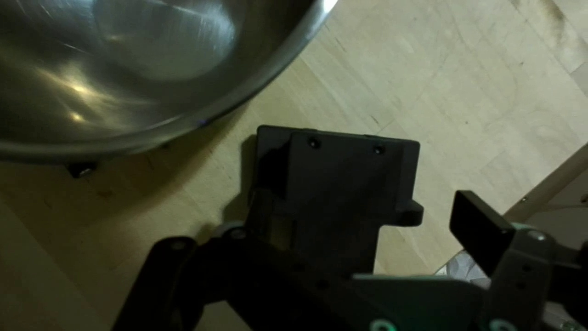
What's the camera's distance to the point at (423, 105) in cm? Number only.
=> 23.2
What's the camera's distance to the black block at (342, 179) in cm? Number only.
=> 18.1
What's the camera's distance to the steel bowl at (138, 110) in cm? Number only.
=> 21.4
